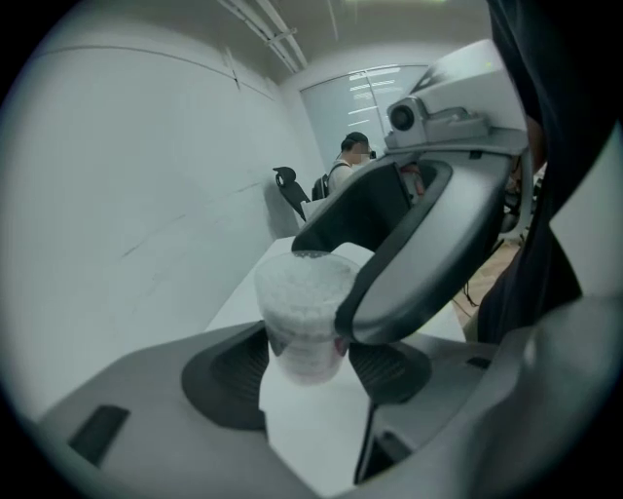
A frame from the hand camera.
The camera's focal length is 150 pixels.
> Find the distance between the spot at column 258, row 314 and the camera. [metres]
0.354 metres.
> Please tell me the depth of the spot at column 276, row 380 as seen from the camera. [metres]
0.203 metres.
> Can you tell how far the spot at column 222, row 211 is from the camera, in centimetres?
73.2 centimetres.
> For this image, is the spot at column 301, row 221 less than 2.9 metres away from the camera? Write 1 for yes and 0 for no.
1
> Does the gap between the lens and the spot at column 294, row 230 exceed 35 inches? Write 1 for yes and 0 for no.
1
